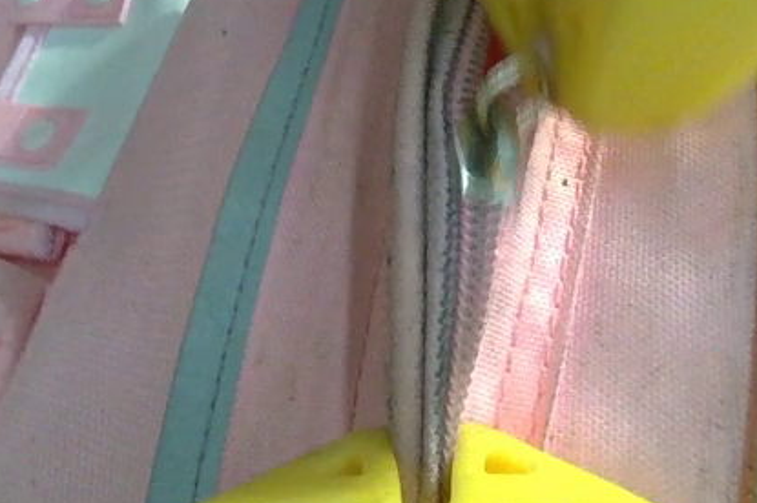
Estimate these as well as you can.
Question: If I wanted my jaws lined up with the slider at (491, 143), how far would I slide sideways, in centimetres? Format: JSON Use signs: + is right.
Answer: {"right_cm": 1.1}

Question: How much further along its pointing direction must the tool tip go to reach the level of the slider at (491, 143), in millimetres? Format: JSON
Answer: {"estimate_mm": 22}

